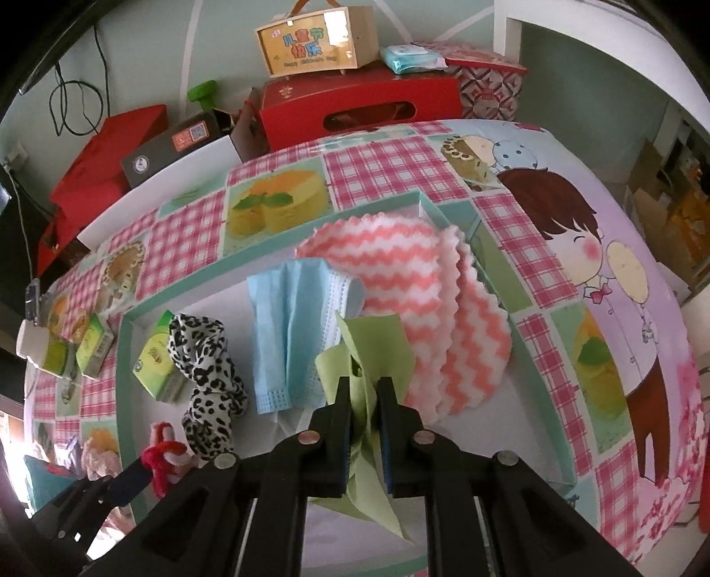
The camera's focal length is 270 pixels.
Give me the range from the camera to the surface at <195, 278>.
Roughly 19.6 centimeters.
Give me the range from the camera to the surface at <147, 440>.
Roughly 16.2 centimeters.
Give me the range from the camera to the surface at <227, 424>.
Roughly 13.4 centimeters.
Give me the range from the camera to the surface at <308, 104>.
Roughly 32.5 centimeters.
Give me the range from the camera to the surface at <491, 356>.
Roughly 14.3 centimeters.
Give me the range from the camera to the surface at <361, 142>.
Roughly 28.5 centimeters.
